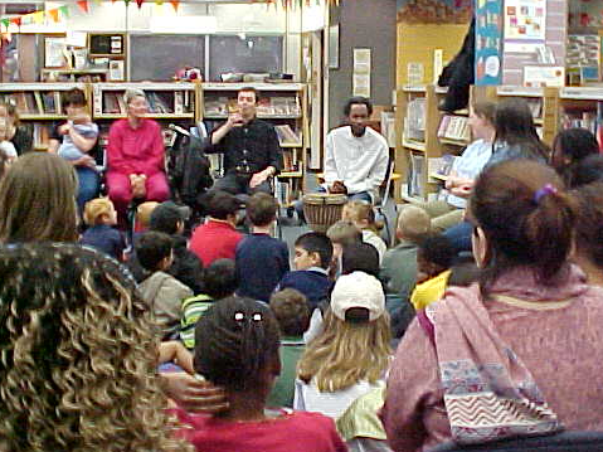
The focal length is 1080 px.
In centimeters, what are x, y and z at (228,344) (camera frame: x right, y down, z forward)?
(-15, 24, 221)

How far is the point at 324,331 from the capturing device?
3.23 m

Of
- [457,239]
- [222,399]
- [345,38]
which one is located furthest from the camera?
[345,38]

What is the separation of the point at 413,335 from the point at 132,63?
1543 cm

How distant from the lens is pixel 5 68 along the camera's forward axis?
63.4 ft

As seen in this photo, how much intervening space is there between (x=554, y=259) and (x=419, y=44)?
13137mm

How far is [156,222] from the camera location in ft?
18.0

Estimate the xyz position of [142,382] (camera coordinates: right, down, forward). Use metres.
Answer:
(-0.17, 0.17, 1.17)

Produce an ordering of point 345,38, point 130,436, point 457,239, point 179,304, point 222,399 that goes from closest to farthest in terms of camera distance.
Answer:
point 130,436
point 222,399
point 179,304
point 457,239
point 345,38

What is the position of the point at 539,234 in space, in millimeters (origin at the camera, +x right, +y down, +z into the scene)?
(478, 18, 2169)

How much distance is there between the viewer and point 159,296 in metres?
4.33

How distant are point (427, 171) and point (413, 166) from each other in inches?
32.8

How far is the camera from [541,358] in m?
2.12

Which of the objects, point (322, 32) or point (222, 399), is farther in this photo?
point (322, 32)

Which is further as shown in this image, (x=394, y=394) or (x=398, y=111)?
(x=398, y=111)

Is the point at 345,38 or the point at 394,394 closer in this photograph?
the point at 394,394

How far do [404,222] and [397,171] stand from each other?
538 centimetres

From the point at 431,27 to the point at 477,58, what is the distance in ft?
21.2

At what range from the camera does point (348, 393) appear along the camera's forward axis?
3.05 metres

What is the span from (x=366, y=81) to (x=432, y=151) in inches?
225

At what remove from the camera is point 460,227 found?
5474 mm

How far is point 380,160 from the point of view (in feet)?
27.0

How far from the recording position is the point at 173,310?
432 cm
